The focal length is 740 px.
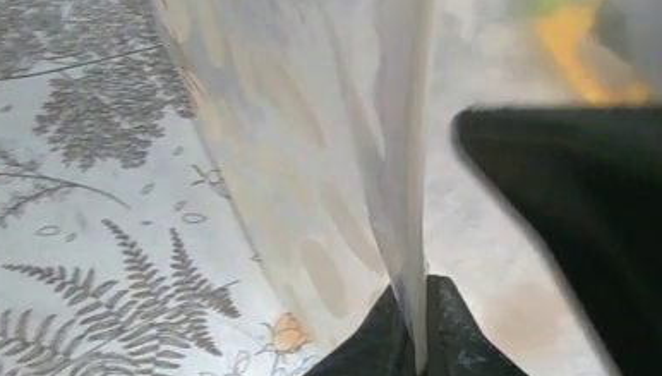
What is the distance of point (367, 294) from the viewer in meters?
0.350

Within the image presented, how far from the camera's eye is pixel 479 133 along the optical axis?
0.136 metres

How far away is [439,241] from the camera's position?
1.179 ft

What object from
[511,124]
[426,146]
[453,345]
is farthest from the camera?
[426,146]

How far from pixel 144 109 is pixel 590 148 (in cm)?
25.8

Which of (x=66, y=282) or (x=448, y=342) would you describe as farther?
(x=66, y=282)

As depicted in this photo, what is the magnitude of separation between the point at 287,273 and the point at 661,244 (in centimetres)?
25.1

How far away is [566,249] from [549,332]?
0.852ft

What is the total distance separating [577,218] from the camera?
12.1 cm

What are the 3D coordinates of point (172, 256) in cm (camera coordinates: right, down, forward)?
(-6.9, 3.1, 34.0)

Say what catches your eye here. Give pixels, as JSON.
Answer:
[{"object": "film", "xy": [287, 0]}]

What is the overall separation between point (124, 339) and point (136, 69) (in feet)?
0.387

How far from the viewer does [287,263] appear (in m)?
0.346

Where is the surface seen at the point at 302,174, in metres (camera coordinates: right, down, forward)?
(-0.012, -0.006, 0.343)

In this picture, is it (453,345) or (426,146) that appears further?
(426,146)

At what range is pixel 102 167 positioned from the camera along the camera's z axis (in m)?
0.335

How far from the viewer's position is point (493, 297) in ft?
1.195

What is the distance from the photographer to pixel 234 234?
344mm
